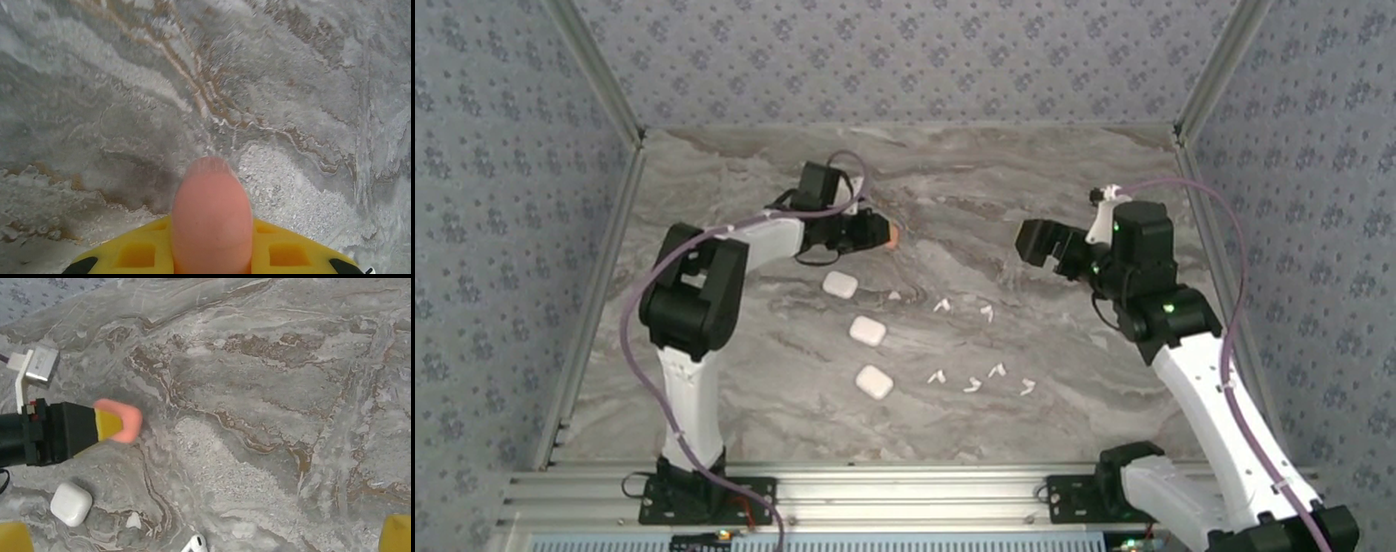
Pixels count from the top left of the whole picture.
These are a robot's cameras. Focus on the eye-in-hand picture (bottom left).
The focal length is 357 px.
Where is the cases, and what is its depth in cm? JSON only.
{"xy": [71, 504], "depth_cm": 43.0}
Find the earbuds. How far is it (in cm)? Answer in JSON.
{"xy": [194, 547], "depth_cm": 33.6}
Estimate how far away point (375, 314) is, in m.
0.355
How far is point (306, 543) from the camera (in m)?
0.299
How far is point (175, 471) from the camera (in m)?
0.397
